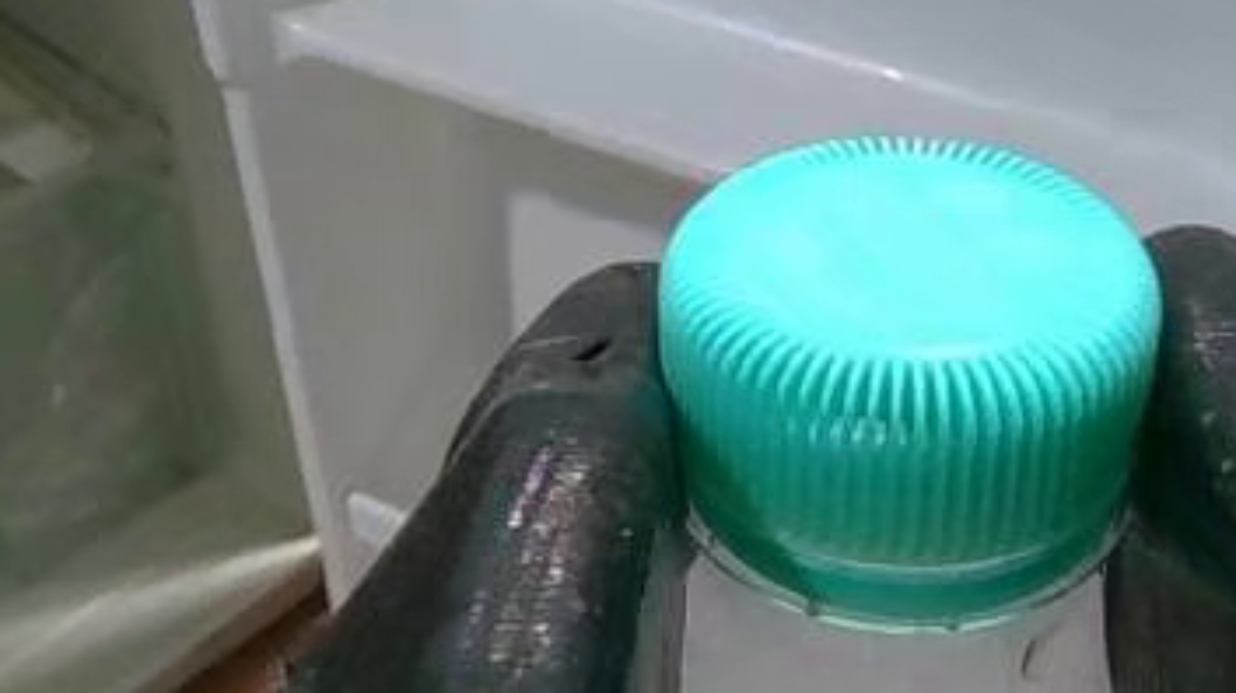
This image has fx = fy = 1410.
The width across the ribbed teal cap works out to 3 centimeters.
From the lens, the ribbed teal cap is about 8 centimeters away.
